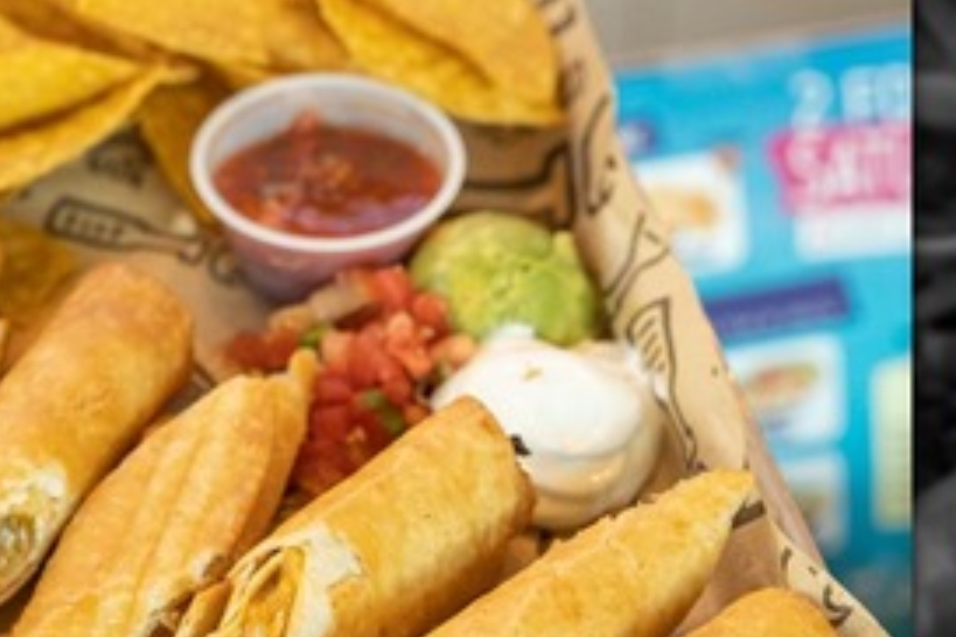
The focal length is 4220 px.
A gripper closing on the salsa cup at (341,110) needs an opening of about 6.5 cm.
